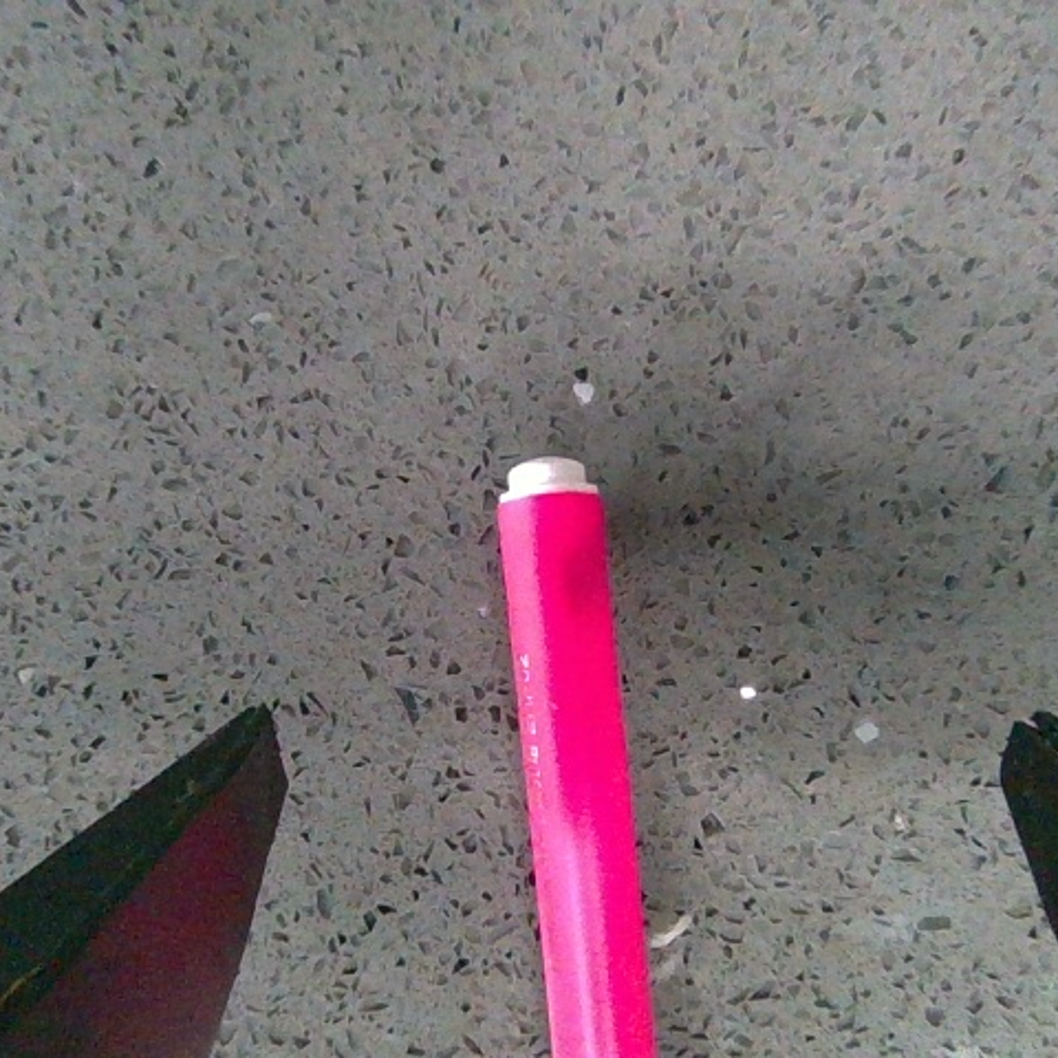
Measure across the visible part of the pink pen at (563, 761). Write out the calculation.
True size ≈ 1.4 cm
Edge pixels: (525, 765), (626, 755)
Size in the image = √((626 − 525)² + (765 − 755)²) = 101 px
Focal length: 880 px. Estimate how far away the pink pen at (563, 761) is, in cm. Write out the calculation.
Distance = focal length × true size ÷ size in the image = 880 × 1.4 ÷ 101 = 12.2 cm
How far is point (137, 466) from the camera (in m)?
0.140
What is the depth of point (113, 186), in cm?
14.4
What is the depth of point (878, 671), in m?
0.134
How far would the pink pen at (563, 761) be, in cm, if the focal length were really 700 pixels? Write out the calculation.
Distance = focal length × true size ÷ size in the image = 700 × 1.4 ÷ 101 = 9.7 cm
